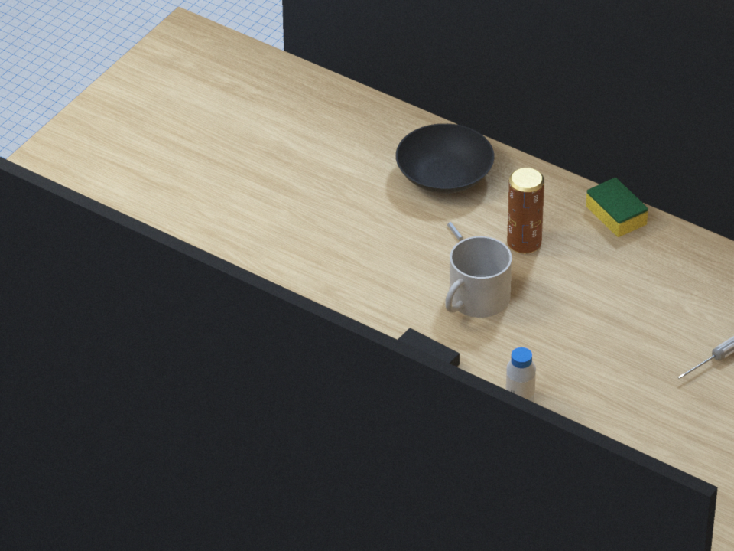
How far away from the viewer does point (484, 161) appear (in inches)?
188.85

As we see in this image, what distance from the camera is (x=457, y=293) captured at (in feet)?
14.968

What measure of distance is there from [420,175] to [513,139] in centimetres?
55.0

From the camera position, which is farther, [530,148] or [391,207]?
[530,148]

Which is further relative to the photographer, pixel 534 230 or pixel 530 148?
pixel 530 148

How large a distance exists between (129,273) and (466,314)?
57.7 centimetres

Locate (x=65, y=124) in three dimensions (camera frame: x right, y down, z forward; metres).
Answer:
(-0.481, -0.241, 4.901)

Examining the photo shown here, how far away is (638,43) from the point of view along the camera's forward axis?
5006 millimetres

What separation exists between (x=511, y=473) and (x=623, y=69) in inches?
47.81

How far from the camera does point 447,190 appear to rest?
15.518 ft

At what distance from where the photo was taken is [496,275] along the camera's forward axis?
4.525m

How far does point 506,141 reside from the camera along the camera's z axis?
5330mm

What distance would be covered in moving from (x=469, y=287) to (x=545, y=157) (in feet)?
2.646

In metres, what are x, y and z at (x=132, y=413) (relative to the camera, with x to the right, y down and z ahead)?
(-0.340, 0.200, 4.461)

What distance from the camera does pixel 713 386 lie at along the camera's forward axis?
175.92 inches

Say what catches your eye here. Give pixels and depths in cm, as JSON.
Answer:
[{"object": "can", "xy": [525, 210], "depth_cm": 460.9}, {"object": "bottle", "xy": [521, 373], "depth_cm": 439.6}]

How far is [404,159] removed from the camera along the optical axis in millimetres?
4799
